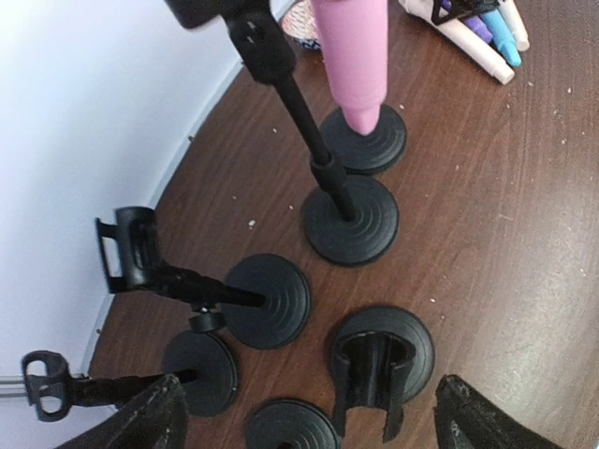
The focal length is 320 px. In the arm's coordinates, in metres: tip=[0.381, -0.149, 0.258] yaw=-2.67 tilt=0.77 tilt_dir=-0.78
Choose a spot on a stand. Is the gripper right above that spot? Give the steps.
Stand: at (346, 233)
Spot straight below the gripper: (337, 379)
Error right in the picture ≈ -0.029 m, after correcting for the viewing angle (in raw pixels, the point is right of the landing spot)
Error up in the picture ≈ 0.126 m
Picture right, in the arm's axes = (cos(yaw), sin(yaw)) = (cos(-2.67), sin(-2.67)) = (-0.891, -0.454)
Picture up, in the arm's axes = (-sin(yaw), cos(yaw)) = (0.454, -0.891)
Move = error right × picture right + error up × picture up = -0.029 × (-0.891, -0.454) + 0.126 × (0.454, -0.891) = (0.083, -0.099) m
Target = tip + move = (0.381, -0.149) + (0.083, -0.099) = (0.464, -0.248) m
Length of the move = √(0.083² + (-0.099)²) = 0.129 m
Lined up (within 0.02 m)? 0.129 ≥ 0.02, so no
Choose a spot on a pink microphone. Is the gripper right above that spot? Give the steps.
Pink microphone: at (365, 131)
Spot straight below the gripper: (337, 379)
Error right in the picture ≈ 0.014 m
Error up in the picture ≈ 0.144 m
Picture right, in the arm's axes = (cos(yaw), sin(yaw)) = (cos(-2.67), sin(-2.67)) = (-0.891, -0.454)
Picture up, in the arm's axes = (-sin(yaw), cos(yaw)) = (0.454, -0.891)
Move = error right × picture right + error up × picture up = 0.014 × (-0.891, -0.454) + 0.144 × (0.454, -0.891) = (0.053, -0.135) m
Target = tip + move = (0.381, -0.149) + (0.053, -0.135) = (0.434, -0.284) m
Length of the move = √(0.053² + (-0.135)²) = 0.145 m
Lined up (within 0.02 m)? 0.145 ≥ 0.02, so no
